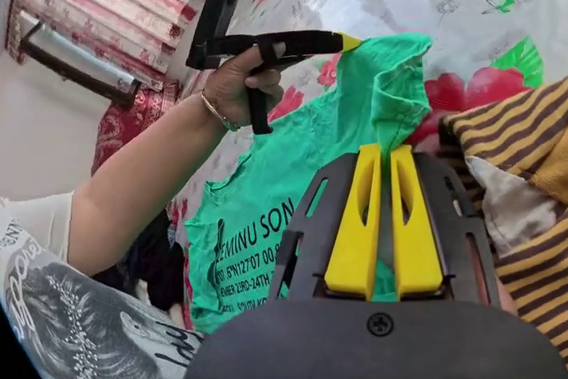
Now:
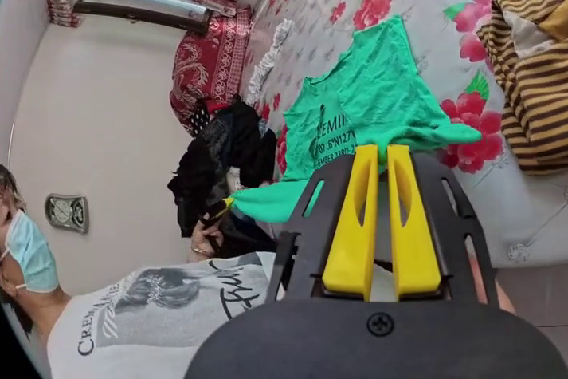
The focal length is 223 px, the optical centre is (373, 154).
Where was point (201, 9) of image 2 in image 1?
[130, 78]
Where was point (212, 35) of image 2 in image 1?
[136, 110]
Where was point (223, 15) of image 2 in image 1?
[150, 88]
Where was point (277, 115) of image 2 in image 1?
[183, 225]
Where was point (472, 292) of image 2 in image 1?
on the gripper
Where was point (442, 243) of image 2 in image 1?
on the gripper
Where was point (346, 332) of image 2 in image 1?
on the gripper
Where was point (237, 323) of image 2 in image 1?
on the gripper
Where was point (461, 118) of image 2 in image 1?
hidden
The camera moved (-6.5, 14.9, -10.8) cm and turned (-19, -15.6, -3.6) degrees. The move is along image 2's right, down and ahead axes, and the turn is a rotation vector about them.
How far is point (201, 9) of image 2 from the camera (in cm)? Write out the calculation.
In image 1: (130, 78)
Lens distortion: too large to triangulate
Depth ≈ 138.1 cm
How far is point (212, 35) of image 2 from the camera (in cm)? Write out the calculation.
In image 1: (136, 110)
Lens distortion: too large to triangulate
Depth ≈ 148.4 cm
